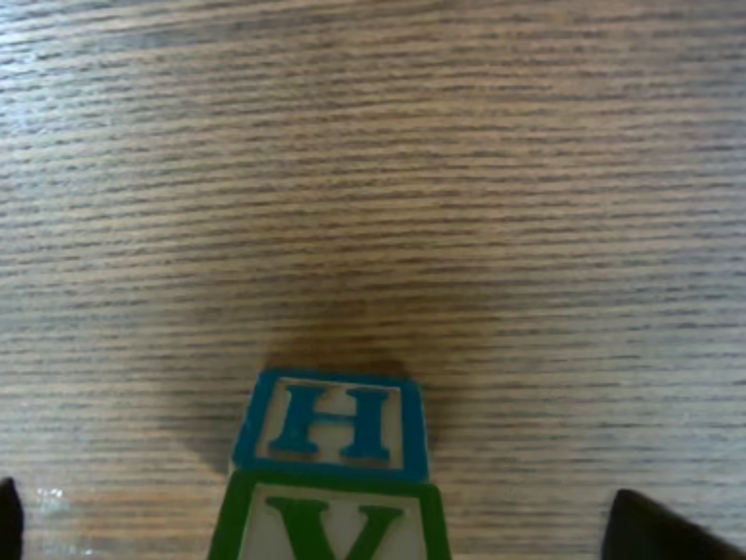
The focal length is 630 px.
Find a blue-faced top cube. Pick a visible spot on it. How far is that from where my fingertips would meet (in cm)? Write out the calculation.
Where the fingertips would meet: pixel (311, 519), depth: about 9.5 cm
Blue-faced top cube: pixel (333, 424), depth: about 10.1 cm
Forward = object depth - fingertip depth = 10.1 - 9.5 = 0.6 cm
Right of the fingertips: about 0.3 cm
Down from the fingertips: about -1.3 cm
Total distance = sqrt(forward^2 + right^2 + down^2) = sqrt(0.6^2 + 0.3^2 + (-1.3)^2) = 1.5 cm
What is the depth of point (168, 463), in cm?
13.0
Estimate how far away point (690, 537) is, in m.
0.075
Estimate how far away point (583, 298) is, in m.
0.111
